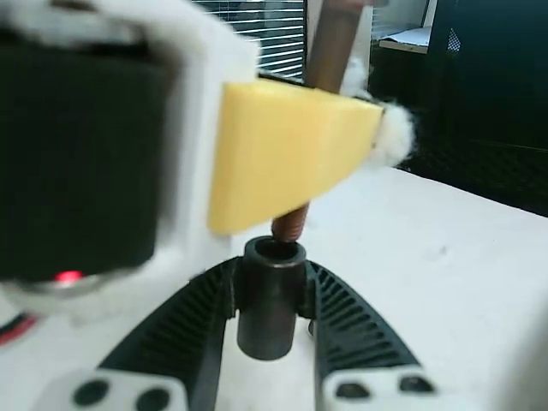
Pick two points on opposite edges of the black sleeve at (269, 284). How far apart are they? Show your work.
Physical size ≈ 4.0 cm
Edges: (256, 359), (278, 240)
Size in pixels = √((278 - 256)² + (359 - 240)²) = 121 px
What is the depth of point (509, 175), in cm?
71.0
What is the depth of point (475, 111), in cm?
70.6
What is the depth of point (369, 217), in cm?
37.6
